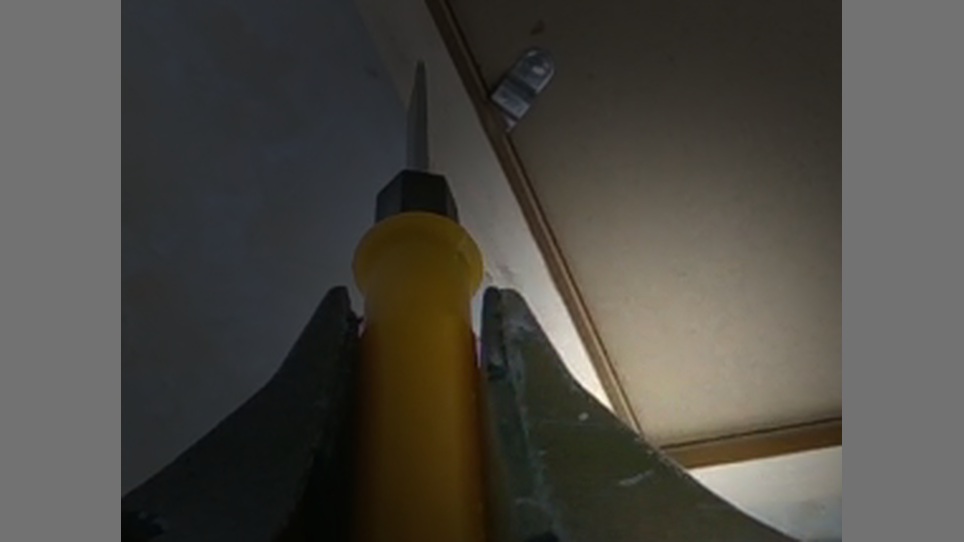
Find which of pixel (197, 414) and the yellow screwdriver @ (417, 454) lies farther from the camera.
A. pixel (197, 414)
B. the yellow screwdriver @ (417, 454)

A

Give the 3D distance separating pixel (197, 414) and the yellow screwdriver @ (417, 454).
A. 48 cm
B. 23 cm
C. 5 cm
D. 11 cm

B

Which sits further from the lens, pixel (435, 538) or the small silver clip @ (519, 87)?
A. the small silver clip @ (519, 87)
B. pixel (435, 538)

A

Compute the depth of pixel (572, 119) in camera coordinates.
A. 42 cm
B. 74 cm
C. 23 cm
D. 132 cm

C

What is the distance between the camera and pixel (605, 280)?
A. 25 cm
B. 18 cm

A

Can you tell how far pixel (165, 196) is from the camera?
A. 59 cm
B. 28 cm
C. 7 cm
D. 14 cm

B

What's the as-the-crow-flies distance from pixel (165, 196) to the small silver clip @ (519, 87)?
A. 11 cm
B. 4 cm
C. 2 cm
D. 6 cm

A

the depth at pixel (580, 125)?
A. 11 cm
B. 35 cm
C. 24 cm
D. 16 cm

C

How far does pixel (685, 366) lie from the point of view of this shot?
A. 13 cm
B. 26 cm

B

